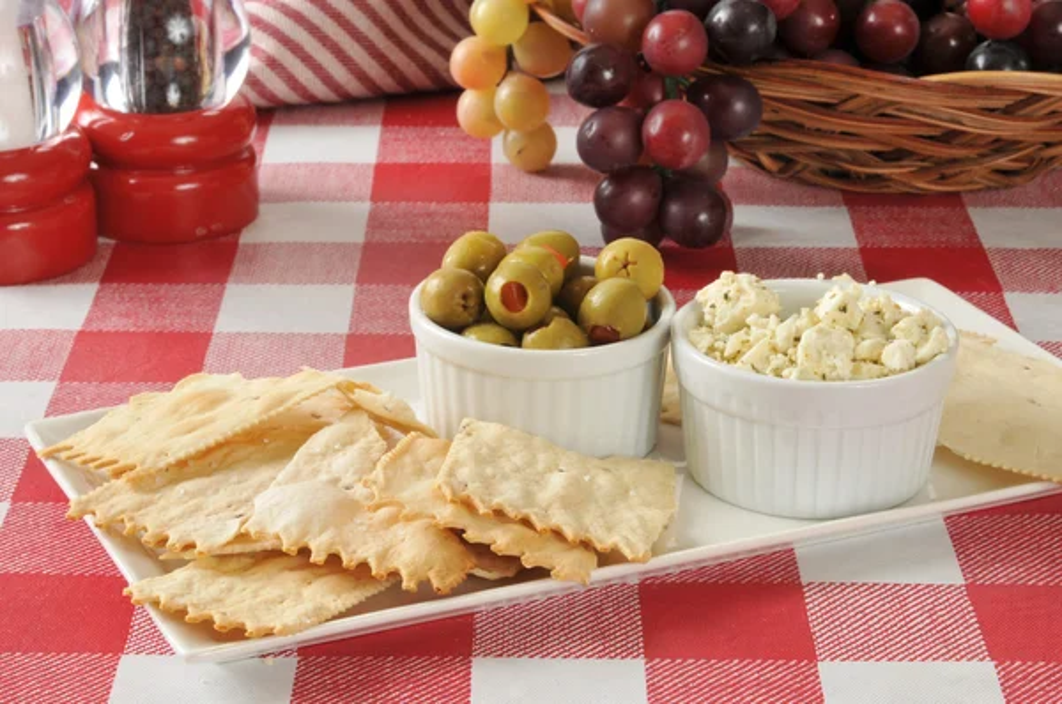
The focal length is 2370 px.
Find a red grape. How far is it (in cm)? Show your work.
Position in the image: (675, 135)
Edge pixels: (661, 103), (689, 167)
Size in pixels = √((689 - 661)² + (167 - 103)²) = 70 px
Actual size ≈ 2.4 cm
Depth = focal length · actual size / size in pixels = 2370 · 2.4 / 70 = 81.3 cm
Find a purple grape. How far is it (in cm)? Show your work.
Position in the image: (694, 213)
Edge pixels: (664, 195), (728, 230)
Size in pixels = √((728 - 664)² + (230 - 195)²) = 73 px
Actual size ≈ 2.5 cm
Depth = focal length · actual size / size in pixels = 2370 · 2.5 / 73 = 81.2 cm
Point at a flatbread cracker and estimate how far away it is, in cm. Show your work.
Position in the image: (184, 420)
Edge pixels: (43, 455), (354, 384)
Size in pixels = √((354 - 43)² + (455 - 384)²) = 319 px
Actual size ≈ 9.0 cm
Depth = focal length · actual size / size in pixels = 2370 · 9.0 / 319 = 66.9 cm
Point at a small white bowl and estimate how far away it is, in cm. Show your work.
Position in the image: (809, 425)
Edge pixels: (682, 411), (933, 436)
Size in pixels = √((933 - 682)² + (436 - 411)²) = 252 px
Actual size ≈ 6.9 cm
Depth = focal length · actual size / size in pixels = 2370 · 6.9 / 252 = 64.9 cm
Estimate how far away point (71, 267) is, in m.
0.852
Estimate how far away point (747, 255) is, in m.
0.863
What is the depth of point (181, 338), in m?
0.795
